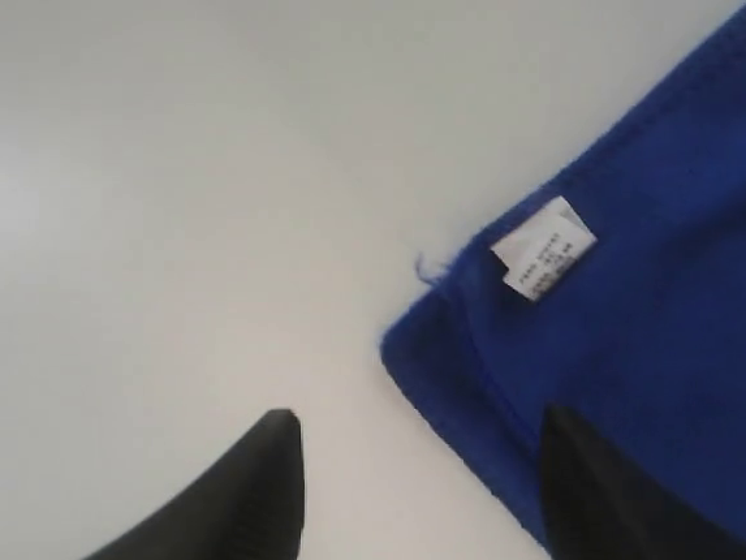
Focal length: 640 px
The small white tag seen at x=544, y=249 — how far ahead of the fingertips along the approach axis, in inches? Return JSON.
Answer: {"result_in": 3.5}
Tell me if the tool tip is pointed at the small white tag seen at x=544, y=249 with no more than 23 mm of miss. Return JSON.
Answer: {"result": false}
